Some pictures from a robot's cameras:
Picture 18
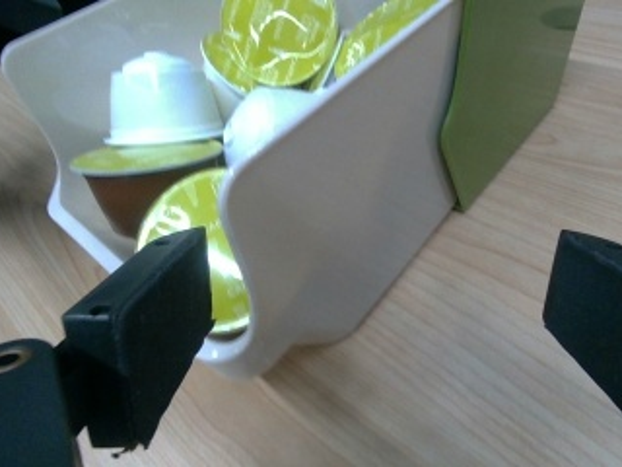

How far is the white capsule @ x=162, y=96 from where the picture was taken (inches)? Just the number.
7
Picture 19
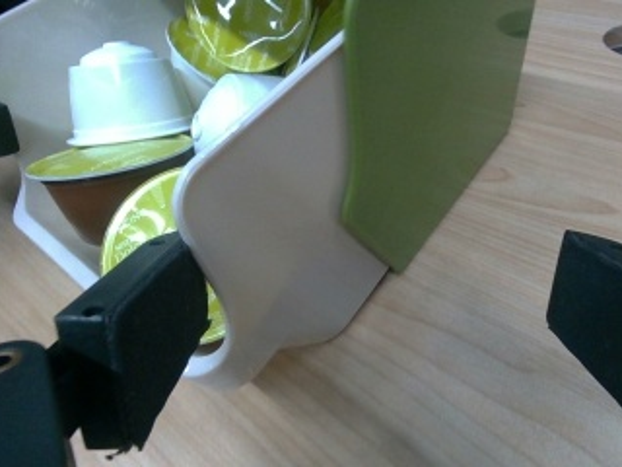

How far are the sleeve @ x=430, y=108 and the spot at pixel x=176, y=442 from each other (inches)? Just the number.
6
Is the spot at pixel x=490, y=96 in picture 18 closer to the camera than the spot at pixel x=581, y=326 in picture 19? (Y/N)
N
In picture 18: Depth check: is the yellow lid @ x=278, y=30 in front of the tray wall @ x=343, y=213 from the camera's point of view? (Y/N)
N
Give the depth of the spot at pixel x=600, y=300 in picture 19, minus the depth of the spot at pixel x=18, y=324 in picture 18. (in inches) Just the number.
-6
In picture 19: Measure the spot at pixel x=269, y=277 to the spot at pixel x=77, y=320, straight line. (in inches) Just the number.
2
